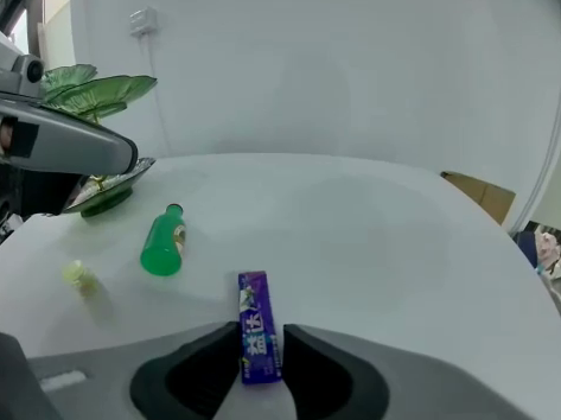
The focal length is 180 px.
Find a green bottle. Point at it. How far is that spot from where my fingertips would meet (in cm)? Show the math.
Where the fingertips would meet: pixel (245, 321), depth ≈ 10.7 cm
Green bottle: pixel (163, 245), depth ≈ 13.9 cm
Forward = object depth − fingertip depth = 13.9 − 10.7 = 3.2 cm
Right of the fingertips ≈ -7.0 cm
Down from the fingertips ≈ -4.7 cm
Straight-line distance = √(forward² + right² + down²) = √(3.2² + (-7.0)² + (-4.7)²) = 9.0 cm
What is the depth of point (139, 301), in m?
0.131
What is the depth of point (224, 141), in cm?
56.4
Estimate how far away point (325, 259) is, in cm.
15.6
